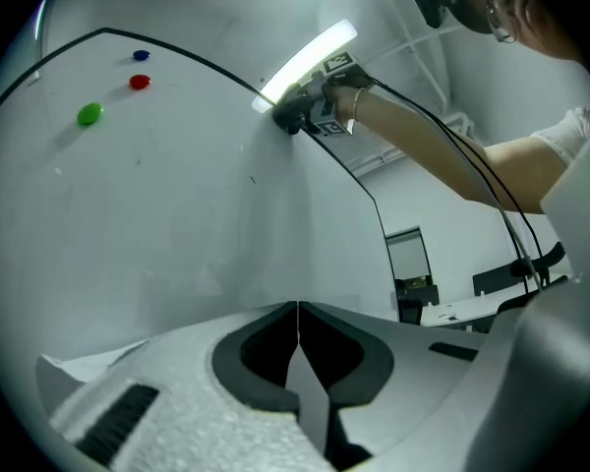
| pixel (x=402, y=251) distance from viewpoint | 186 cm |
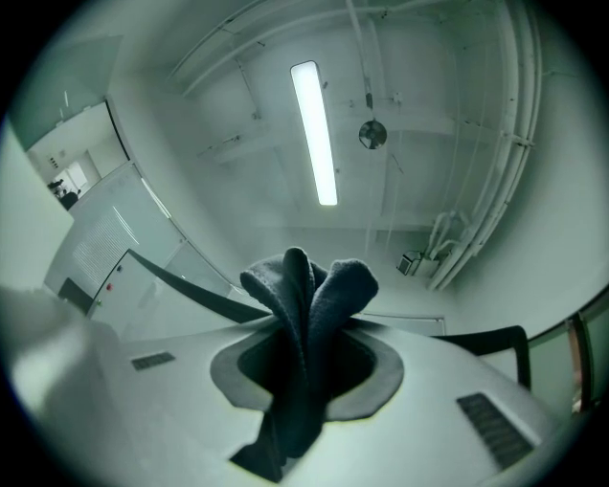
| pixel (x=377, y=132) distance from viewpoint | 74 cm |
